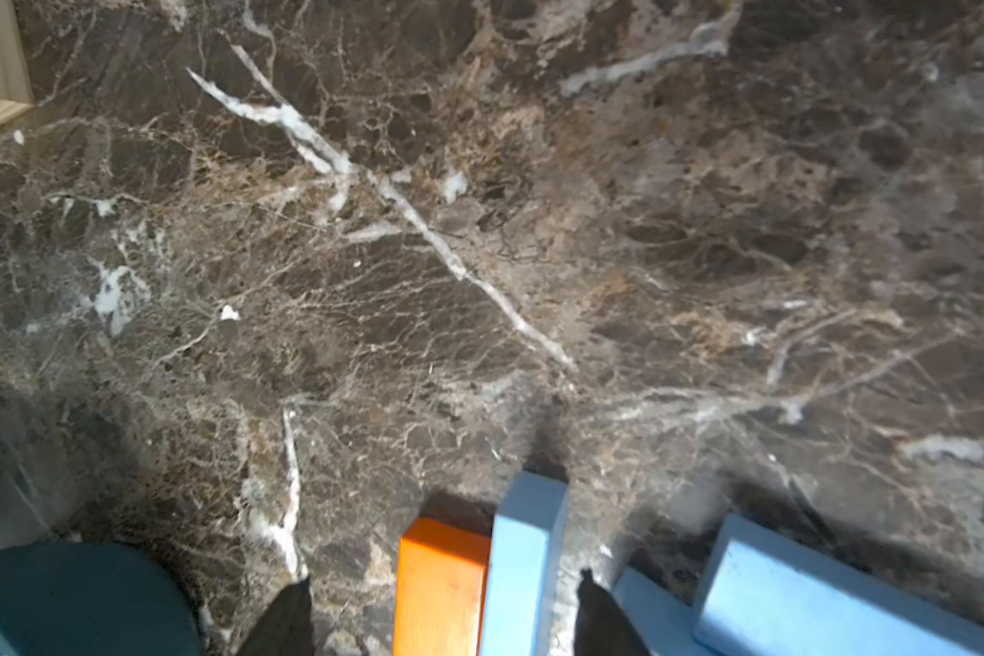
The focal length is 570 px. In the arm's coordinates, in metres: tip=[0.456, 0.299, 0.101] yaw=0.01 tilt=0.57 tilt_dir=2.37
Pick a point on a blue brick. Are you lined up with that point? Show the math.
Blue brick: pixel (522, 591)
Going straight down, the gripper lands at: (556, 439)
Gap right in the picture ≈ -0.002 m
Gap up in the picture ≈ -0.030 m
Picture right, in the arm's axes = (cos(yaw), sin(yaw)) = (cos(0.01), sin(0.01)) = (1.000, 0.010)
Picture up, in the arm's axes = (-sin(yaw), cos(yaw)) = (-0.010, 1.000)
Move = gap right × picture right + gap up × picture up = -0.002 × (1.000, 0.010) + (-0.030) × (-0.010, 1.000) = (-0.002, -0.030) m
New position = tip + move = (0.456, 0.299) + (-0.002, -0.030) = (0.454, 0.269) m
Length of the move = √((-0.002)² + (-0.030)²) = 0.030 m
Lined up (within 0.02 m)? 0.030 ≥ 0.02, so no
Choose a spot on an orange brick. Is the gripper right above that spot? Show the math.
Orange brick: pixel (435, 643)
Going straight down, the gripper lands at: (556, 439)
Gap right in the picture ≈ -0.034 m
Gap up in the picture ≈ -0.061 m
Picture right, in the arm's axes = (cos(yaw), sin(yaw)) = (cos(0.01), sin(0.01)) = (1.000, 0.010)
Picture up, in the arm's axes = (-sin(yaw), cos(yaw)) = (-0.010, 1.000)
Move = gap right × picture right + gap up × picture up = -0.034 × (1.000, 0.010) + (-0.061) × (-0.010, 1.000) = (-0.033, -0.061) m
New position = tip + move = (0.456, 0.299) + (-0.033, -0.061) = (0.423, 0.238) m
Length of the move = √((-0.033)² + (-0.061)²) = 0.069 m
Lined up (within 0.02 m)? 0.069 ≥ 0.02, so no
